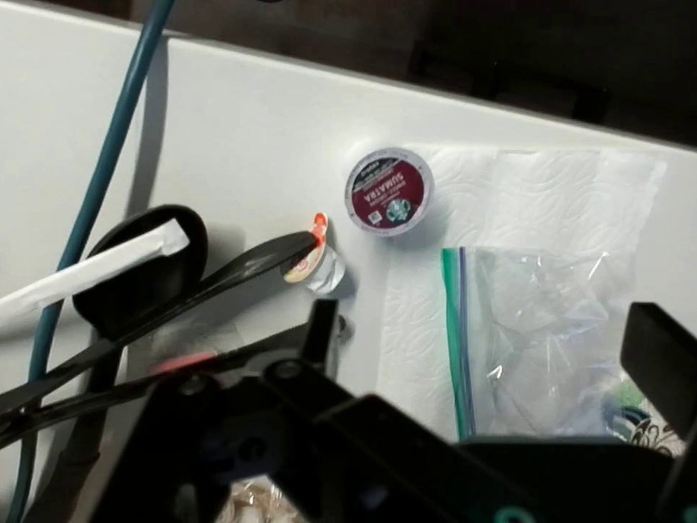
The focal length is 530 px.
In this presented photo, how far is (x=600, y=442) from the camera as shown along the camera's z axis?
3.74 inches

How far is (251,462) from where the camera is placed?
0.116m

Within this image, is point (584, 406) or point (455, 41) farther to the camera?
point (455, 41)

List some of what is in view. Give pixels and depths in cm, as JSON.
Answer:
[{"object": "dark red lid", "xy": [389, 192], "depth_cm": 29.3}, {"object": "table", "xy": [238, 123], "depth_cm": 29.9}]

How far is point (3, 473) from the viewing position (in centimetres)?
37.1

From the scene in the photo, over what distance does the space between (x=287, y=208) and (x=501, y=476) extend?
0.262m

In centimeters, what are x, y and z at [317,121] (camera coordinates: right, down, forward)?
(-1.7, -8.0, 30.5)

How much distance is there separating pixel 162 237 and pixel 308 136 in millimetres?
99

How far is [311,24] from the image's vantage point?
106.2 cm

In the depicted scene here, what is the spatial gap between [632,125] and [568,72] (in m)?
0.225

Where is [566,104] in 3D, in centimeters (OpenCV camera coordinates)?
(50.4, -36.4, 120.5)

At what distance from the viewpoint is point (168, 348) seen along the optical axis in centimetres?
35.6

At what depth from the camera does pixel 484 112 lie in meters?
0.319

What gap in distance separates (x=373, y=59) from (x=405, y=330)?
0.863m

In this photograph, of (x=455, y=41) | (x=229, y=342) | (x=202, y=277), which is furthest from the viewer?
(x=455, y=41)

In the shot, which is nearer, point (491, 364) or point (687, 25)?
point (491, 364)

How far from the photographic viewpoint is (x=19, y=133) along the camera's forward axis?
0.929ft

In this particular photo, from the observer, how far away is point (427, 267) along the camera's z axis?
14.19 inches
